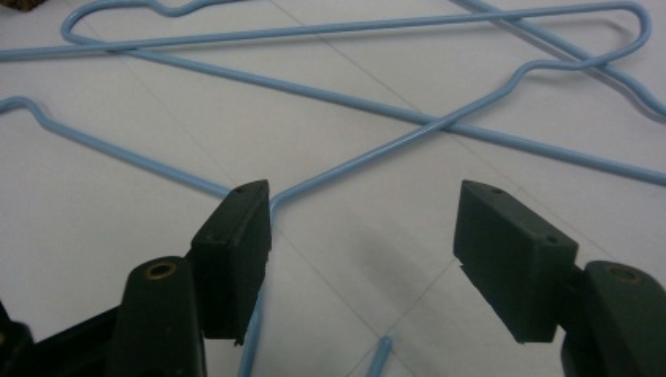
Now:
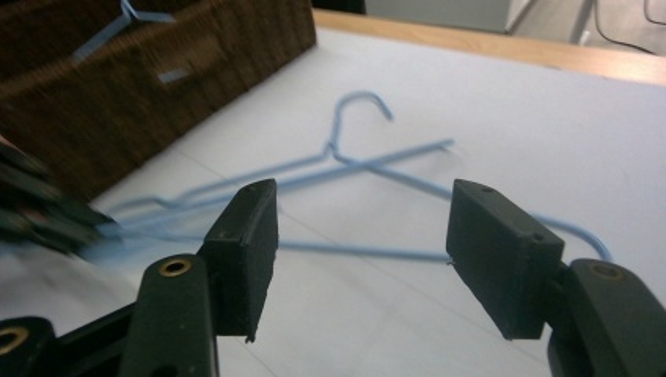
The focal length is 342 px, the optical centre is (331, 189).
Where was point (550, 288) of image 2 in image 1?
on the gripper
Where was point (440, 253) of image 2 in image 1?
[569, 152]
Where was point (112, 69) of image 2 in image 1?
out of view
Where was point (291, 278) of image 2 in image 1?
[349, 150]
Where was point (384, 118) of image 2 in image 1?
out of view
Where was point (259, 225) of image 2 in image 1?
on the gripper
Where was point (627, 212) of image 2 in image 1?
out of view
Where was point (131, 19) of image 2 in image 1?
out of view
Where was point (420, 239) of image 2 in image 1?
[541, 126]
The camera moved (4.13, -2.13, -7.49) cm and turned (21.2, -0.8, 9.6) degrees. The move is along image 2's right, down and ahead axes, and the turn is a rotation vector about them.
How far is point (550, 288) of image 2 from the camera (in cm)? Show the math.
In image 1: it moves with the camera, so can't triangulate
Estimated depth ≈ 7.0 cm
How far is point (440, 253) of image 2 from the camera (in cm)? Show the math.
In image 1: (569, 152)
Lens distortion: small
With the camera's turn undone = (569, 152) rotated by (-21.2, 0.8, -9.6) degrees = (579, 239)
Shift in x = 579 - 440 = 139 px
Pixels from centre = 579 - 331 = 248 px
Depth = (focal length · move right - pixels from centre · move ahead) / shift = (342 · 4.13 - 248 · (-7.49)) / 139 = (1412.46 - (-1857.52)) / 139 = 3269.98 / 139 = 23.5 cm
